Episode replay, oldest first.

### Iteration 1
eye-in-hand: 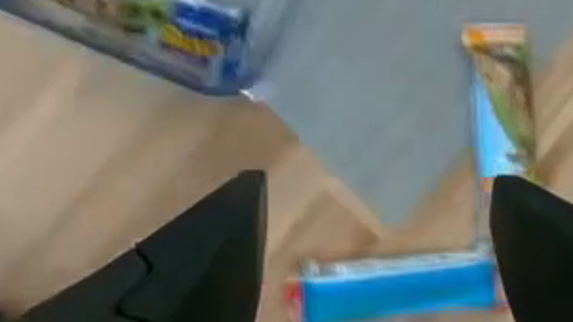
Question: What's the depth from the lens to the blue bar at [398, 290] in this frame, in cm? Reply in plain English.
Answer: The distance from the camera to the blue bar at [398, 290] is 35.2cm.

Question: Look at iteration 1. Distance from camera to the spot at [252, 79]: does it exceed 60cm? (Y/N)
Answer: N

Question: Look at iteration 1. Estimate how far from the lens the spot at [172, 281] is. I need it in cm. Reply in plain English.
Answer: The distance between the lens and the spot at [172, 281] is 7.0cm.


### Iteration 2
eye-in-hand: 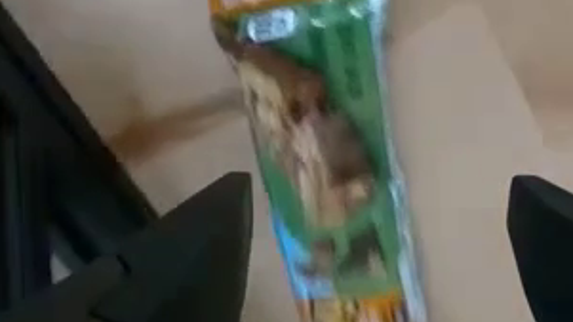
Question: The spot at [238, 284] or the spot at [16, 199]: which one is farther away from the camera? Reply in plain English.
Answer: Between the spot at [238, 284] and the spot at [16, 199], the greater distance from the camera belongs to the spot at [16, 199].

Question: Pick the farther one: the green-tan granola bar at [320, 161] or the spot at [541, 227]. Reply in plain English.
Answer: Seen from the camera, of the green-tan granola bar at [320, 161] and the spot at [541, 227] the further one is the green-tan granola bar at [320, 161].

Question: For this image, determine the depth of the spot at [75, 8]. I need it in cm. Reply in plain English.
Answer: The estimated depth of the spot at [75, 8] from the camera is 15.8cm.

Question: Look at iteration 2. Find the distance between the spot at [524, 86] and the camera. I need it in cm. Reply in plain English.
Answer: Seen from the camera, the spot at [524, 86] lies at a depth of 14.8cm.

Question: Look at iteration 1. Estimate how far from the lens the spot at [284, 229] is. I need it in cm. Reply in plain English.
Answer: Along the camera's viewing axis, the spot at [284, 229] is 35.5cm out.

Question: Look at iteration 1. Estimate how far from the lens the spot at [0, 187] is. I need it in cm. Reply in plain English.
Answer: Relative to the camera, the spot at [0, 187] sits at a depth of 34.1cm.

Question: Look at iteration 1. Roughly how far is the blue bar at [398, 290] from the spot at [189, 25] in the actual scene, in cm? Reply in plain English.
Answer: The segment joining the blue bar at [398, 290] and the spot at [189, 25] has a length of 18.5cm.

